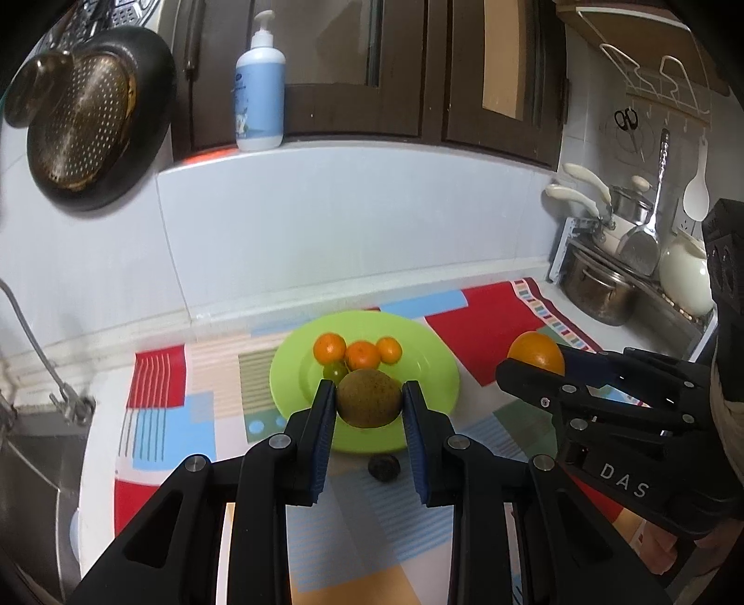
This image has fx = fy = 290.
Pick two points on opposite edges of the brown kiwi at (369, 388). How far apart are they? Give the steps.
Real span ≈ 2.4 cm
Endpoints: (369, 368), (369, 427)
Apparent span = 427 - 368 = 59 px
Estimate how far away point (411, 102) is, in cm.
34.2
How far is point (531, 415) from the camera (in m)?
0.289
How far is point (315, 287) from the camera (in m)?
0.395
